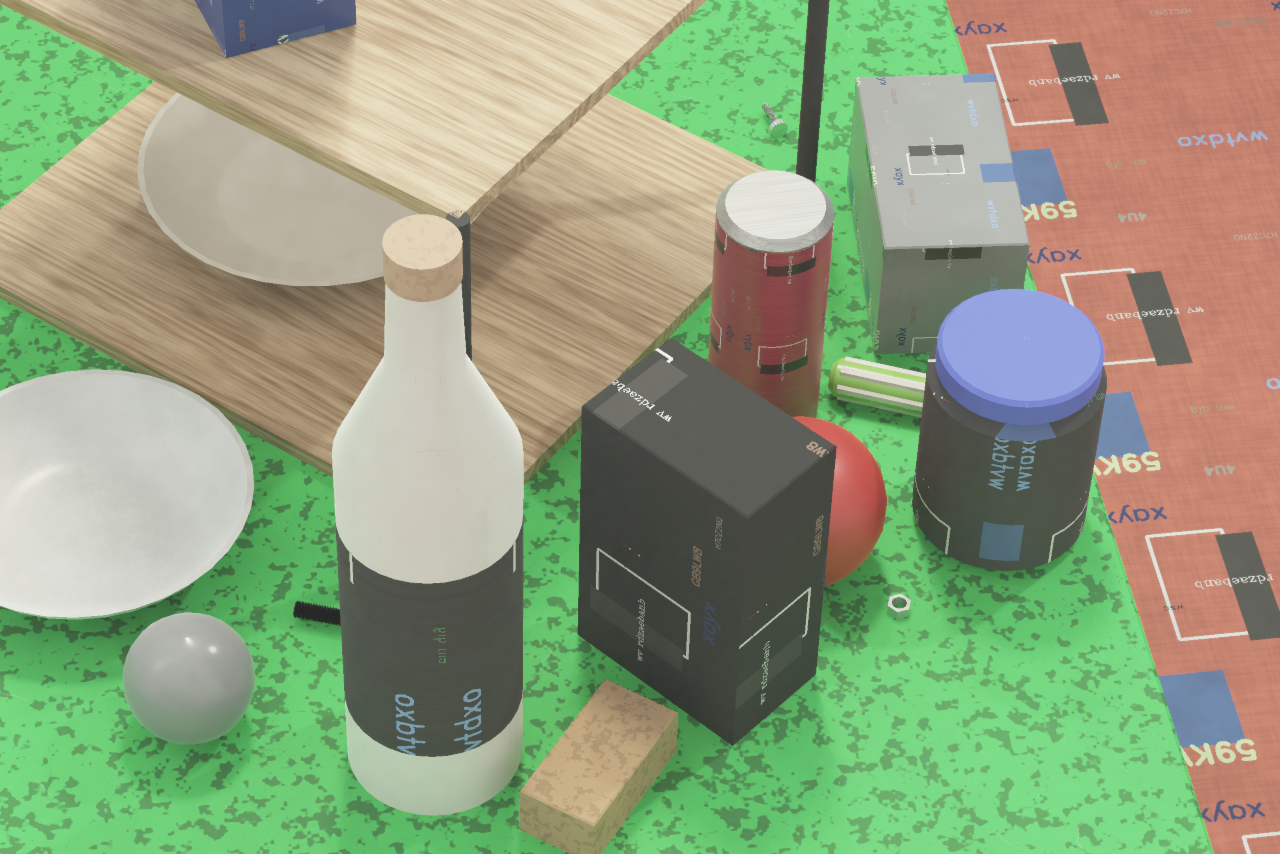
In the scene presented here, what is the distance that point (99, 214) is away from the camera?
1.822m

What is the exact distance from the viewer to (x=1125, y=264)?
3.014m

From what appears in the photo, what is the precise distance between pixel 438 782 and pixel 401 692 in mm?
59

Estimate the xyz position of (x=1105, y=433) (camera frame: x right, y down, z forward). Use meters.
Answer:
(0.362, 0.005, 2.882)

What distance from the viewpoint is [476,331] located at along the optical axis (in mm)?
1772

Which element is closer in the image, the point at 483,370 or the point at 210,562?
the point at 210,562

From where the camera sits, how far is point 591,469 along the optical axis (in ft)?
5.144

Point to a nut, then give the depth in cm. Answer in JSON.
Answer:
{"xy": [898, 601], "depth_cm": 166.9}

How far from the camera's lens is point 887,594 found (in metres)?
1.674

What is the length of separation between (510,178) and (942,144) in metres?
0.295

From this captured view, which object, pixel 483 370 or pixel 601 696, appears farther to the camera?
pixel 483 370

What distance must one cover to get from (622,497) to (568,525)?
139mm

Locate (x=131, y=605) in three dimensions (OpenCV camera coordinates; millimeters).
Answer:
(-222, 78, 1619)

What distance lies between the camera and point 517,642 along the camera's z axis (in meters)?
1.539

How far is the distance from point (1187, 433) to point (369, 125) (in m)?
1.420

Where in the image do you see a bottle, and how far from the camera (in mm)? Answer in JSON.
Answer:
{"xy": [429, 549], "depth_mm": 1459}

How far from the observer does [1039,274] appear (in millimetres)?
3003

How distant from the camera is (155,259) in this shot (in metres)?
1.801

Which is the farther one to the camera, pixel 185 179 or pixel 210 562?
pixel 185 179
